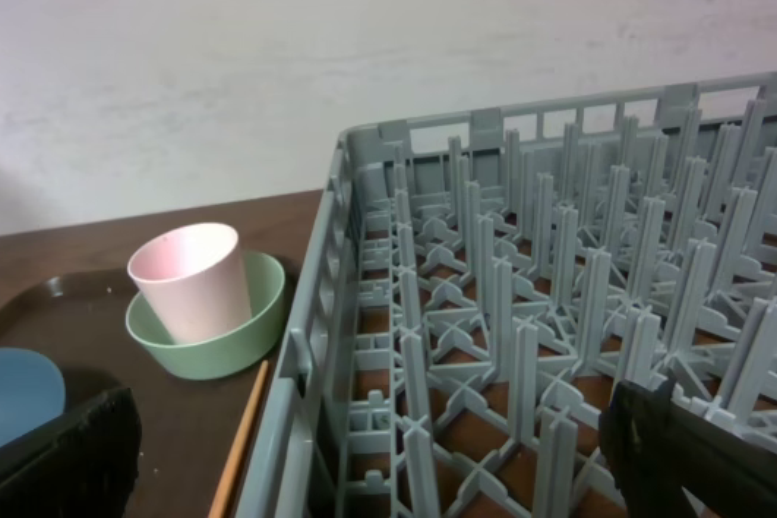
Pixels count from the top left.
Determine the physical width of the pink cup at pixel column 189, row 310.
Around 6.5 cm.
